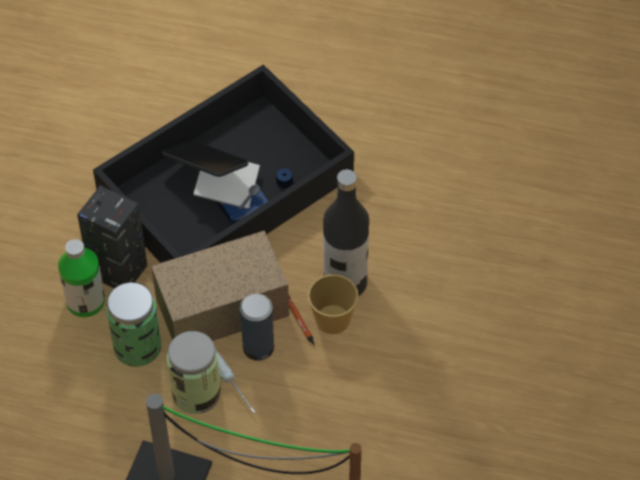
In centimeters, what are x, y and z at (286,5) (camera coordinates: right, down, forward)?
(-6.5, -45.2, 344.1)

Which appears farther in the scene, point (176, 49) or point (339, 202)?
point (176, 49)

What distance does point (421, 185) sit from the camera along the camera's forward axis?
10.482ft

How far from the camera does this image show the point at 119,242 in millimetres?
2943

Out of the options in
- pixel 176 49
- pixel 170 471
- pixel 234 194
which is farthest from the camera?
pixel 176 49

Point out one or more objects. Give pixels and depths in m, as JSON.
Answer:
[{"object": "phone", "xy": [205, 158], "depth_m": 3.128}, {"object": "jar", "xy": [194, 372], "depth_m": 2.821}]

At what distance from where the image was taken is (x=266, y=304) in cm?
289.3

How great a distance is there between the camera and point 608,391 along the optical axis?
2953 mm

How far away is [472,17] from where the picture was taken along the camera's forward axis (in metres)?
3.422

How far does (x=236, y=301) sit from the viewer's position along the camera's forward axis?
294.0 cm

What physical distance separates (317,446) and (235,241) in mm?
377

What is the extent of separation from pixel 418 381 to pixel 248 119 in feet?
2.058

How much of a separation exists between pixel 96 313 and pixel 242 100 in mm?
506

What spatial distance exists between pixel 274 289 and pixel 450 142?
1.650ft

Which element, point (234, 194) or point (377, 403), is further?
point (234, 194)

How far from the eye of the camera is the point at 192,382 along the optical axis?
9.316ft

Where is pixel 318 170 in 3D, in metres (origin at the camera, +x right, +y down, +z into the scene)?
(-0.003, -0.122, 3.121)

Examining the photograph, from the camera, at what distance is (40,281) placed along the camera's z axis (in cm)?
308.1
